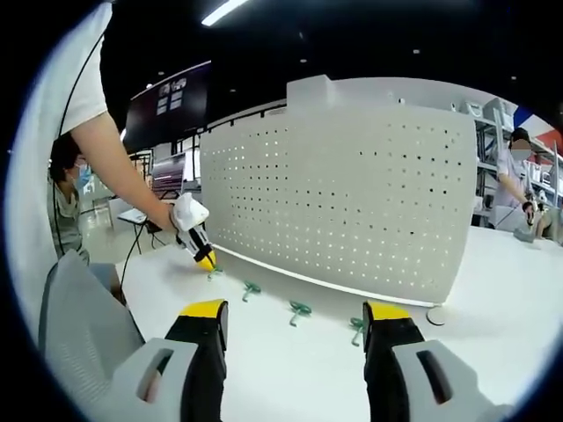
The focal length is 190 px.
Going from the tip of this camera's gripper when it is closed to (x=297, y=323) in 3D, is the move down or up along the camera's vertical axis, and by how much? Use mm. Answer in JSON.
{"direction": "down", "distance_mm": 131}

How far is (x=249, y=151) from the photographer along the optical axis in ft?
1.388

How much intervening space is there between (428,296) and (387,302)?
0.091 m

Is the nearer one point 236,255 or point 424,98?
point 236,255

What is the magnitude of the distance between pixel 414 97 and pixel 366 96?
756 millimetres

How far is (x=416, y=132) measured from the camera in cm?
23.4

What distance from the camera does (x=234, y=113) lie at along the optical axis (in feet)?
12.834

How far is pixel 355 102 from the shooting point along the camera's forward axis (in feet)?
7.636

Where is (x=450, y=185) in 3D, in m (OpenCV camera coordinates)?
(0.264, -0.050, 0.222)

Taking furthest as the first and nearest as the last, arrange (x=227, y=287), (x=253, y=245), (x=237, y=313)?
1. (x=253, y=245)
2. (x=227, y=287)
3. (x=237, y=313)

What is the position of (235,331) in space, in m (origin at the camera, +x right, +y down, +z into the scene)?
(-0.094, 0.194, 0.259)

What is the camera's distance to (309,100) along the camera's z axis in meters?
2.556

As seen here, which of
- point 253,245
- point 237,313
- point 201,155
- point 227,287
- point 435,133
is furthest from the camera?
point 201,155

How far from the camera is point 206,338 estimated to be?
0.064 metres

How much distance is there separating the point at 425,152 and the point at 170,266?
2.177ft

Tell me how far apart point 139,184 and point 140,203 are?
1.70 inches

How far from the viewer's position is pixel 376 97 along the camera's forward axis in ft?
7.002

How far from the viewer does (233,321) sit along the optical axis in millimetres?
284

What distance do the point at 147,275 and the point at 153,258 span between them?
0.365ft

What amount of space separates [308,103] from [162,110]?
2516mm

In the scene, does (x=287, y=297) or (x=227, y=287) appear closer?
(x=287, y=297)

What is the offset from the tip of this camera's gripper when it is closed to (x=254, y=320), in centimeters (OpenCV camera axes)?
(-7.7, 13.0, 16.3)

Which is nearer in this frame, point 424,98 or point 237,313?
point 237,313

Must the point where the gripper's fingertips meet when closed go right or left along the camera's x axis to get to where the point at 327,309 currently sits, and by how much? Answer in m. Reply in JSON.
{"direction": "right", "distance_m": 0.057}

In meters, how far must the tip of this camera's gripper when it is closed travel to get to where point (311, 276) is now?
0.297

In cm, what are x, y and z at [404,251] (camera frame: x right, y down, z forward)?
(20.4, 6.3, 29.0)

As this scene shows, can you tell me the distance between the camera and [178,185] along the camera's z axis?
2.416ft
